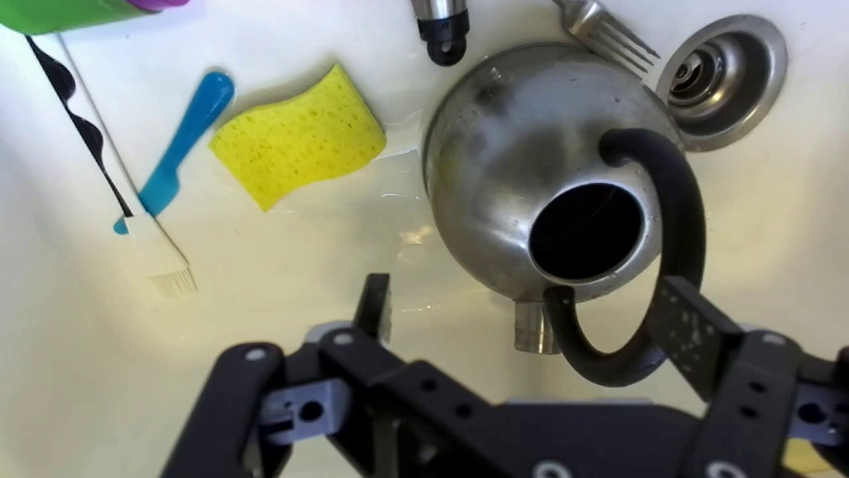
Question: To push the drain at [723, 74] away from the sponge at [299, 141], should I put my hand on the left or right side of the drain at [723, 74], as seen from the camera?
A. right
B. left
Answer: B

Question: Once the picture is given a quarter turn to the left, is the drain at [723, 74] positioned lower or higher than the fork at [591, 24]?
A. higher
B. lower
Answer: A

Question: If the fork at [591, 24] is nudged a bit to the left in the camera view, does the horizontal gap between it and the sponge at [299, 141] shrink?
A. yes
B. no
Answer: A

